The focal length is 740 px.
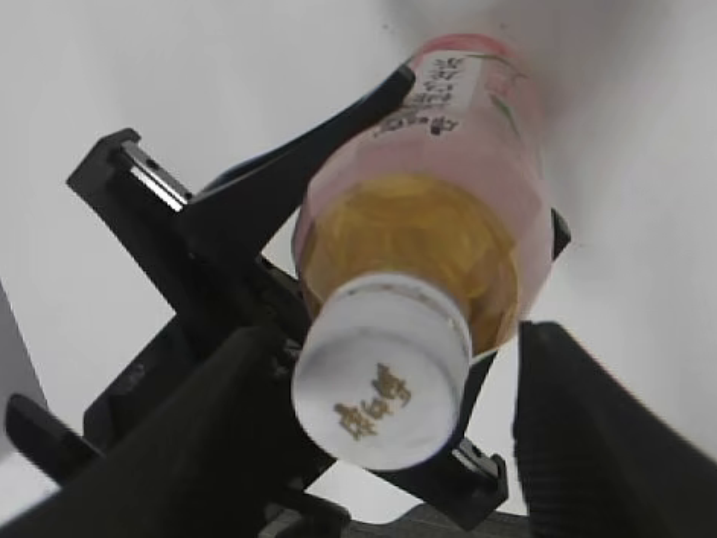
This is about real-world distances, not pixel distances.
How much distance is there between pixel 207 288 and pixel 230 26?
247 millimetres

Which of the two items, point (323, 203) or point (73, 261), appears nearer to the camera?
point (323, 203)

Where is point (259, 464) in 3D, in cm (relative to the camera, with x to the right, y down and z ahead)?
(-1.4, 2.8, 11.1)

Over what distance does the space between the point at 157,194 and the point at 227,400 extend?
0.146m

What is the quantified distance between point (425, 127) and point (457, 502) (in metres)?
0.123

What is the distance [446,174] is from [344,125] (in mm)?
48

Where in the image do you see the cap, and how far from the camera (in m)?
(379, 372), 0.132 m

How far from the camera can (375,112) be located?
7.88 inches

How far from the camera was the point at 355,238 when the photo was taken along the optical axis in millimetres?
159

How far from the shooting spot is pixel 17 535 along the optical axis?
0.231 ft

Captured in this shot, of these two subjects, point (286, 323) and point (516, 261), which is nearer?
point (516, 261)

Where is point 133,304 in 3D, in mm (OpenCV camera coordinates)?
(-172, 26, 590)

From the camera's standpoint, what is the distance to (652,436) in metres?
0.084

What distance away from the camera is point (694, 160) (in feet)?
0.945

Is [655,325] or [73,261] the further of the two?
[73,261]

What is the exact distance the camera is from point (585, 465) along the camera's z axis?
0.085 m

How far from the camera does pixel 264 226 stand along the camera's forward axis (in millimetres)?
209

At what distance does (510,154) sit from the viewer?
0.181 metres
